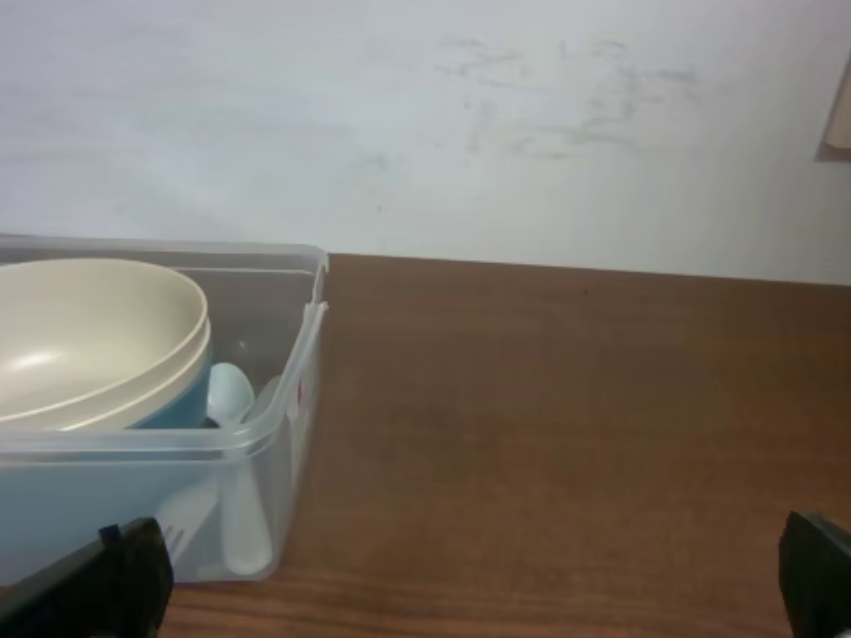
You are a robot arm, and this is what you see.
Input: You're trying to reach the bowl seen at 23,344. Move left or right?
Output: left
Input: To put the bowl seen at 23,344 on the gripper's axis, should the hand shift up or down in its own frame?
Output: down
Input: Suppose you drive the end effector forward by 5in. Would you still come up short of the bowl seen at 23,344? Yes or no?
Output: yes
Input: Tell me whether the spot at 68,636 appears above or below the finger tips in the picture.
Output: below
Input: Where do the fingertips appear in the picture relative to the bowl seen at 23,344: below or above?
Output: below
